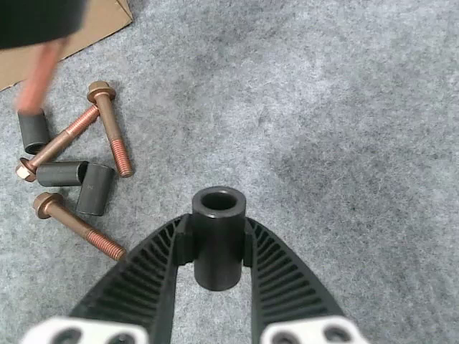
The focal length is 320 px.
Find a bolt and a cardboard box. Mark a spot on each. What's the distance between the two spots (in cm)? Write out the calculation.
Bolt: pixel (48, 206), depth: about 22.6 cm
Cardboard box: pixel (107, 16), depth: about 24.8 cm
Offset in the image plane: about 14.7 cm
Depth offset = 24.8 - 22.6 = 2.2 cm
Distance = sqrt(offset in the image plane^2 + depth offset^2) = sqrt(14.7^2 + 2.2^2) = 14.9 cm
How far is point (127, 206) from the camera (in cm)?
22.8
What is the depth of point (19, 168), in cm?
23.3
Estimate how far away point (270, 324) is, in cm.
7.9
